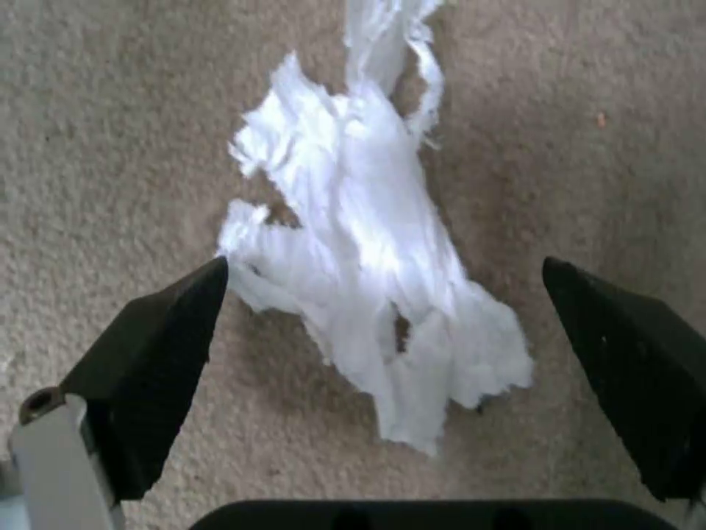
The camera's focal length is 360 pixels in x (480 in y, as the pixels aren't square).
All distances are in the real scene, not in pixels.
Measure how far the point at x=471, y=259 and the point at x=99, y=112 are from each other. Approximately 0.130 m.
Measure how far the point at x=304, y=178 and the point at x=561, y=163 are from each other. Approximately 0.089 m.
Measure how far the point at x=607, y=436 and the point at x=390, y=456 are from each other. Approximately 0.077 m.
